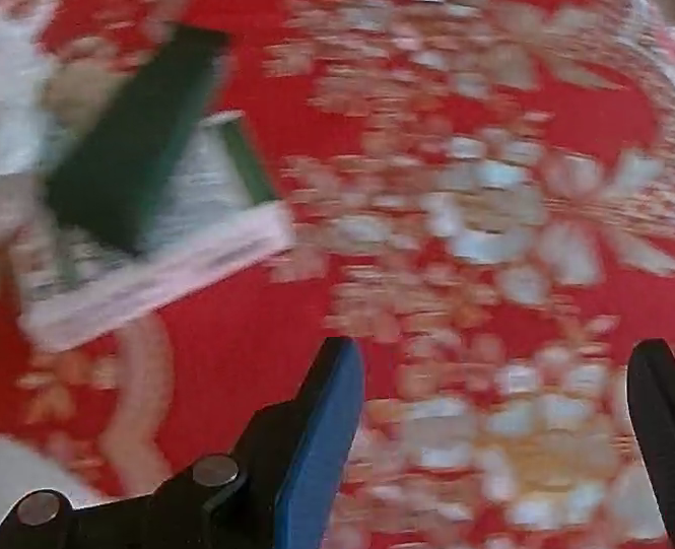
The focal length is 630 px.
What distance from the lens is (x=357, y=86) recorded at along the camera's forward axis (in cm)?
27.8

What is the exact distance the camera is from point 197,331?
0.228 meters

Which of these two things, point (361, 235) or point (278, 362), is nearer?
point (278, 362)

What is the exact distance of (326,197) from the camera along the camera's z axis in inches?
9.95

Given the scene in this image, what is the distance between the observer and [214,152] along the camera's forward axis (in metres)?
0.227

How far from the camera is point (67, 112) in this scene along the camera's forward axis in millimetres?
224

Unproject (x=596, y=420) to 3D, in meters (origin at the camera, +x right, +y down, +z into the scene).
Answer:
(0.091, 0.055, 0.209)

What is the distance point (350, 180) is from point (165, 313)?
9.2cm

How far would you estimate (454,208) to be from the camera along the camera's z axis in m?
0.249

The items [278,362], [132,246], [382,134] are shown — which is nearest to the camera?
[132,246]

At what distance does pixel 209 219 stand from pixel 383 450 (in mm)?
98

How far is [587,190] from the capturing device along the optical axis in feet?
0.829

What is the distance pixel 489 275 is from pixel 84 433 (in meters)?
0.166

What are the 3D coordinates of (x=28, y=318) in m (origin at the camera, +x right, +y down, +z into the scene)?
(-0.110, 0.018, 0.202)

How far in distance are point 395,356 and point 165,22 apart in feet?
0.679

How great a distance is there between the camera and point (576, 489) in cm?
19.9

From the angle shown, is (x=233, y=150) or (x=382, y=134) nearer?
(x=233, y=150)

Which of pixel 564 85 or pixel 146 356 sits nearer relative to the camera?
pixel 146 356

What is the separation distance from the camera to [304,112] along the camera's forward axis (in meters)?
0.272

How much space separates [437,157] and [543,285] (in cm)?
7.1

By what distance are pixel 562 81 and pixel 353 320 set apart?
0.160 metres

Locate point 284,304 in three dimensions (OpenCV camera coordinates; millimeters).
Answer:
(-20, 11, 233)

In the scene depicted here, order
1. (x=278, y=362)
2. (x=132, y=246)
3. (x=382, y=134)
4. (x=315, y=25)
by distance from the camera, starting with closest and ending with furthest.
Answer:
(x=132, y=246) → (x=278, y=362) → (x=382, y=134) → (x=315, y=25)
